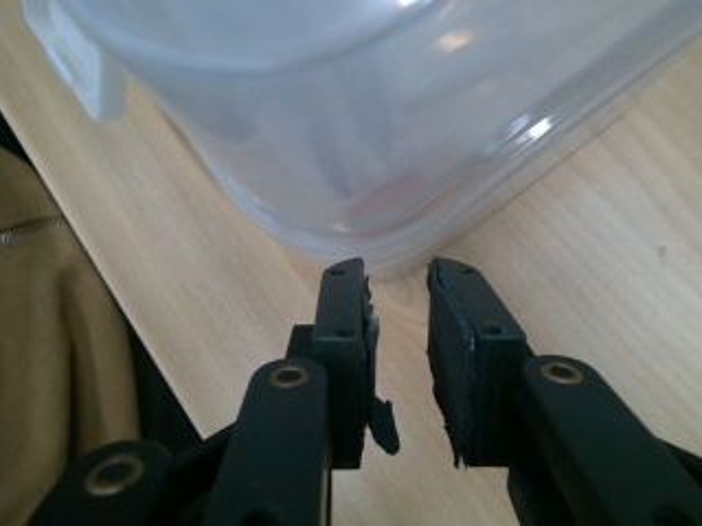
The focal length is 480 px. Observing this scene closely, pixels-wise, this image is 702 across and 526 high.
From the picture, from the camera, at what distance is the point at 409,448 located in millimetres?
207

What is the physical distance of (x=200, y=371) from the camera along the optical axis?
225 millimetres

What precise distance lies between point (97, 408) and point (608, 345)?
0.267 meters

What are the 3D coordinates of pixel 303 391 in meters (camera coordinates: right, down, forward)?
(-0.007, 0.018, 0.067)

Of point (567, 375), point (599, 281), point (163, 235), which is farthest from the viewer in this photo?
point (163, 235)

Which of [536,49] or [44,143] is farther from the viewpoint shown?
[44,143]

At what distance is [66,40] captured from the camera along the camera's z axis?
200 mm

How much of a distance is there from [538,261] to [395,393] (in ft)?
0.287

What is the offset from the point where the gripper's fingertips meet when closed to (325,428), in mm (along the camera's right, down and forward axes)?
(-14, 15, -51)

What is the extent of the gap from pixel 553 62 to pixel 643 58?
0.042m

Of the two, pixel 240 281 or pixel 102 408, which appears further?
pixel 102 408

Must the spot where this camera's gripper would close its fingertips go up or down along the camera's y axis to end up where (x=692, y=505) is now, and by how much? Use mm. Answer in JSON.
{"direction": "down", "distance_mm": 18}

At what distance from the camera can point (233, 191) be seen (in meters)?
0.237

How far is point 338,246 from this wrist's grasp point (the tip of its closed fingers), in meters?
0.111

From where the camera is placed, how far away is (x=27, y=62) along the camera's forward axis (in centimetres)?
26.9

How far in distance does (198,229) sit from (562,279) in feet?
0.572

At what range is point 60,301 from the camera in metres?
0.279

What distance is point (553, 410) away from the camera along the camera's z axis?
0.199ft

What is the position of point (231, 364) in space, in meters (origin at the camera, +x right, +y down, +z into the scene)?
(-0.056, 0.048, 0.224)

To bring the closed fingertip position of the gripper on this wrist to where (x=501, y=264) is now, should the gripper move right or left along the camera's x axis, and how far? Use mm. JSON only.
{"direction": "right", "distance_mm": 58}

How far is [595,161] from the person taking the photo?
21.8cm

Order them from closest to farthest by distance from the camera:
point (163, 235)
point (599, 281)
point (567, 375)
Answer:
point (567, 375) < point (599, 281) < point (163, 235)

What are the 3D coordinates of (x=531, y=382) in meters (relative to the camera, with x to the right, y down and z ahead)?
(0.026, 0.017, 0.067)

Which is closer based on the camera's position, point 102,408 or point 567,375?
point 567,375

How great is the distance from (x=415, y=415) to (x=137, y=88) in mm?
221

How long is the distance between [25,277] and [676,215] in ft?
1.129

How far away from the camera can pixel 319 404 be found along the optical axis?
64 millimetres
